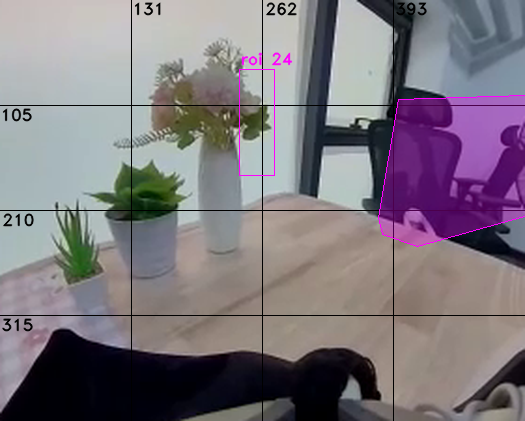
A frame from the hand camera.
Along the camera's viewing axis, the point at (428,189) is 1.31 m out.
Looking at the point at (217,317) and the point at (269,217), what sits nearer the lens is the point at (217,317).
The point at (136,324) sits 0.32 m from the camera.
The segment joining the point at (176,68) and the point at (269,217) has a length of 0.38 m.
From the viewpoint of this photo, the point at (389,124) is 1.29 m away.
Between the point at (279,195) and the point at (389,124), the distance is 0.80 m.
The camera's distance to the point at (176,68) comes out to 0.42 m.
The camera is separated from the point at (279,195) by 0.88 m.
